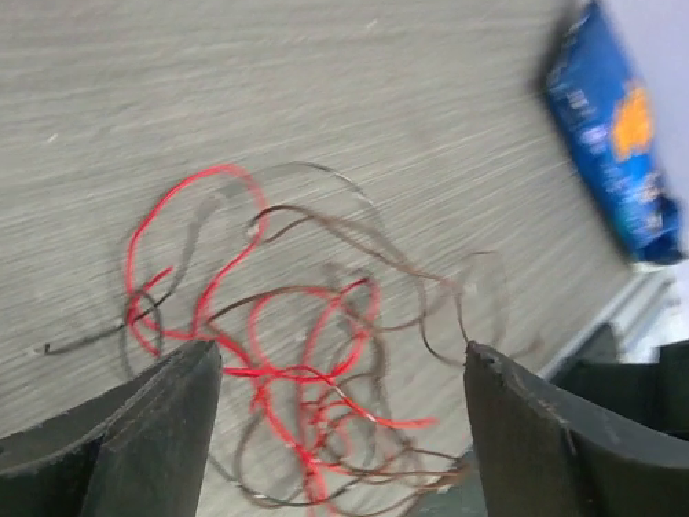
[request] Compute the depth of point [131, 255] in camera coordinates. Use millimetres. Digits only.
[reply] 233
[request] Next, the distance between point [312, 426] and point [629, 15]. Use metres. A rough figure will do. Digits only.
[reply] 0.61
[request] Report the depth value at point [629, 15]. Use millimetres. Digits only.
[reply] 622
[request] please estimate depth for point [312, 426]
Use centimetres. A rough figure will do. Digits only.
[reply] 28
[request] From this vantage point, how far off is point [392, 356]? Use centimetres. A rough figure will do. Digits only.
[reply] 33
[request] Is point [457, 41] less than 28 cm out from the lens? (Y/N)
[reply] N
